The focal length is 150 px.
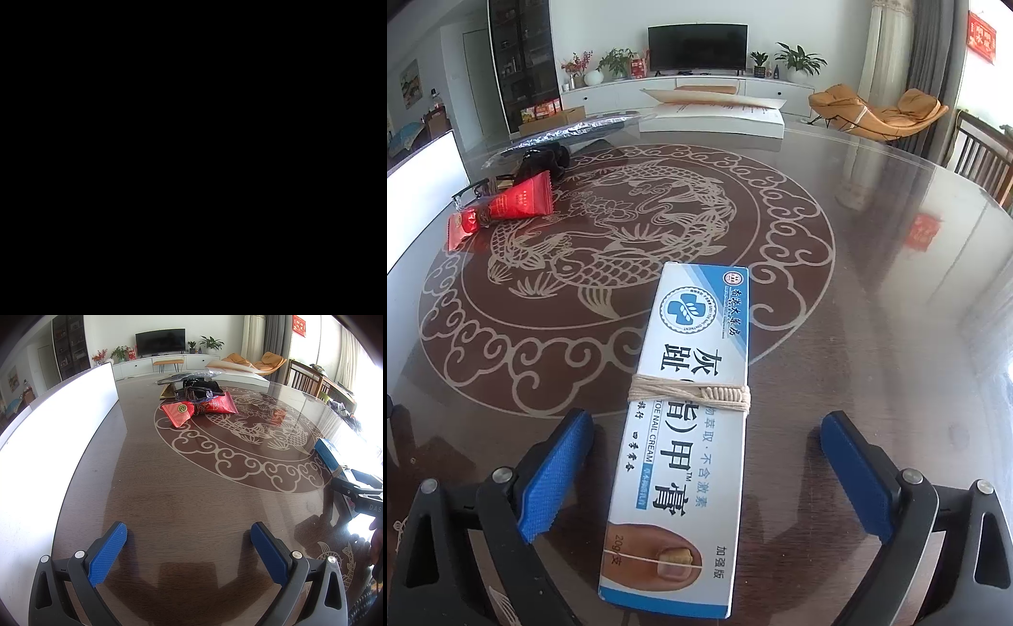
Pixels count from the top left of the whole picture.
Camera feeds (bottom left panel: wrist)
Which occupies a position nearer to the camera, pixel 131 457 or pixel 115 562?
pixel 115 562

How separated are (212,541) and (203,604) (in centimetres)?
5.2

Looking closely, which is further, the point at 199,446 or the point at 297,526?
the point at 199,446

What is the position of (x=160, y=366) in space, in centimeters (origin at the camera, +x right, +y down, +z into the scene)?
(-48.3, -203.9, 203.1)

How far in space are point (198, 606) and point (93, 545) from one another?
0.084 metres

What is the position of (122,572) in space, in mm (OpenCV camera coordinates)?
(-52, 73, 92)

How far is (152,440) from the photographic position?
182mm

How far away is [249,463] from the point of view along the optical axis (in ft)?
0.517

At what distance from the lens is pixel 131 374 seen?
207.7cm

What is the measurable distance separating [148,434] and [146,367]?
2.783 m

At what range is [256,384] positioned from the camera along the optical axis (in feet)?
1.224

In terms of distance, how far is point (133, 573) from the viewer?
3.62 inches

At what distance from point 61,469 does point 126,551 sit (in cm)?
12.3

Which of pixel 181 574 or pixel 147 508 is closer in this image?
pixel 181 574

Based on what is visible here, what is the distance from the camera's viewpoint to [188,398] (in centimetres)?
22.5

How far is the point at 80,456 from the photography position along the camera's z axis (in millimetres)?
167

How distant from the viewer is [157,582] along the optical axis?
89mm
